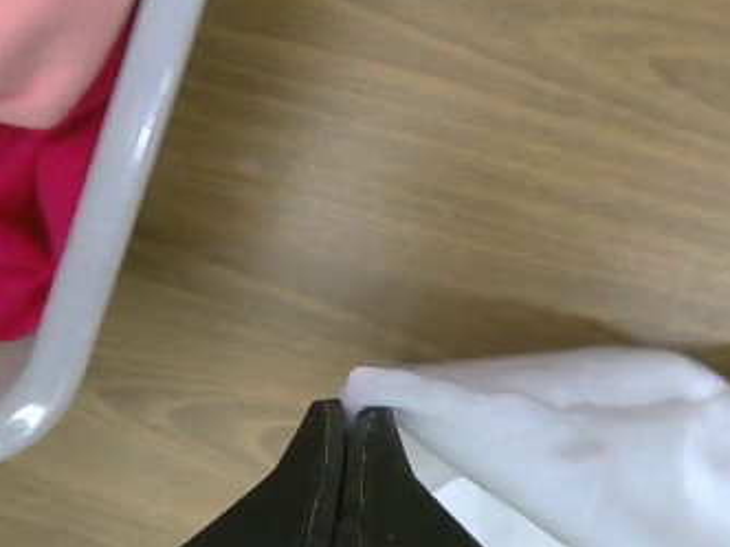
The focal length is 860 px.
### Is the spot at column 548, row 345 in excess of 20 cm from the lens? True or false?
True.

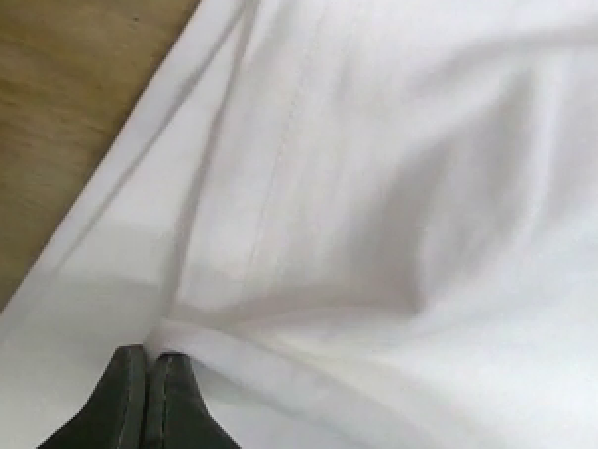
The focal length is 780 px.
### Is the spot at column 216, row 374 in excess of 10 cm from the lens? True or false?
True.

